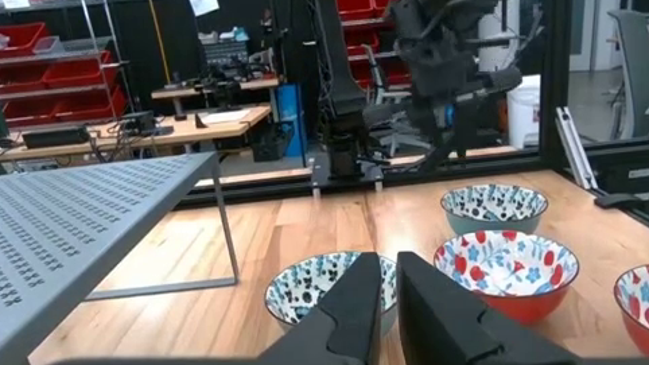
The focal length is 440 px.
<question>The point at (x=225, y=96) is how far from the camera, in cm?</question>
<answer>393.8 centimetres</answer>
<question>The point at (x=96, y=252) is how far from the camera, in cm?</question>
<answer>24.8 centimetres</answer>
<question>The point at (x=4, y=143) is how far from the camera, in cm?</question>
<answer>234.5 centimetres</answer>
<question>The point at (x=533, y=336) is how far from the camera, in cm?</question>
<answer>6.3 centimetres</answer>
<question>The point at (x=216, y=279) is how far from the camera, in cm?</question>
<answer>52.2 centimetres</answer>
